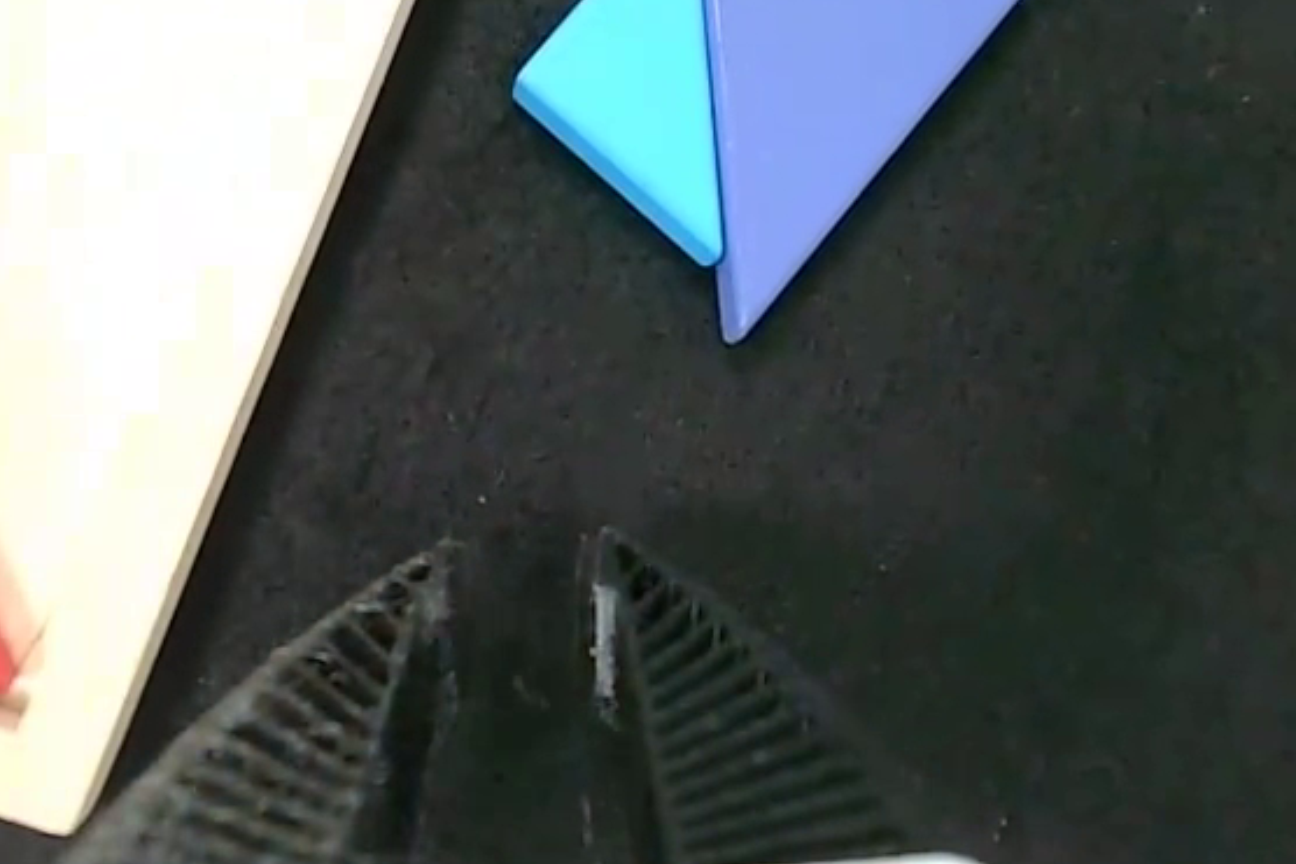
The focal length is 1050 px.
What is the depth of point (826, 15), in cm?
14.1
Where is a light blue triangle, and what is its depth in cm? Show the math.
Pixel: (639, 66)
Edge pixels: (513, 94), (708, 78)
Apparent size = √((708 - 513)² + (94 - 78)²) = 196 px
True size ≈ 2.6 cm
Depth = focal length · true size / apparent size = 1050 · 2.6 / 196 = 13.9 cm
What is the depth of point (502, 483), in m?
0.14
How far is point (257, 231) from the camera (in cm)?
13.8
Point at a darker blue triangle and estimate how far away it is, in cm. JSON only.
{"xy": [849, 80], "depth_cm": 14.2}
